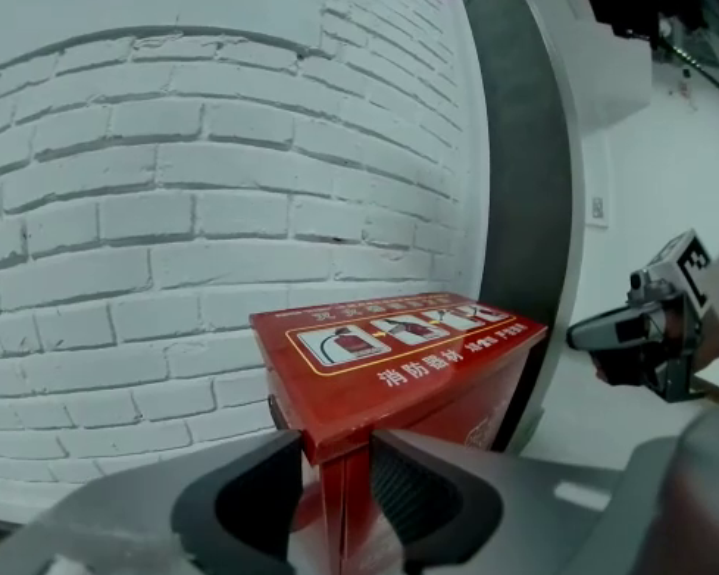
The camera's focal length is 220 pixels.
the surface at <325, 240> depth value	0.327 m.
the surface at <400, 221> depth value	0.406 m.
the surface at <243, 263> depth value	0.264 m.
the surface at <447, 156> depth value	0.459 m.
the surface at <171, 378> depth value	0.220 m.
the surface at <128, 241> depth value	0.177 m.
